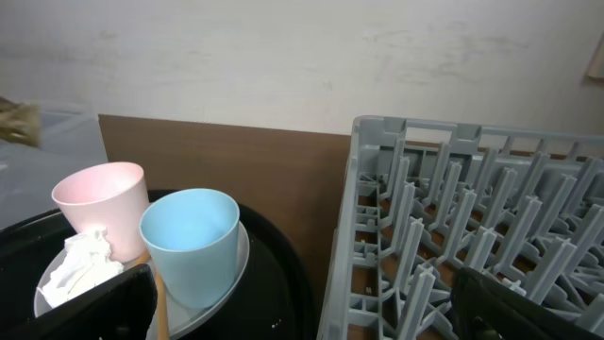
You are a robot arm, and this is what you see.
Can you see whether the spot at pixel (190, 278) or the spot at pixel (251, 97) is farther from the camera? The spot at pixel (251, 97).
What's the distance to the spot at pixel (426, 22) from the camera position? 0.506 m.
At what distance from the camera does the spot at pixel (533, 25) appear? 0.482 m.
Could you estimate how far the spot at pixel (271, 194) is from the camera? 0.441 m.
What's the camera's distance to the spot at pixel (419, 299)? 0.200 m.
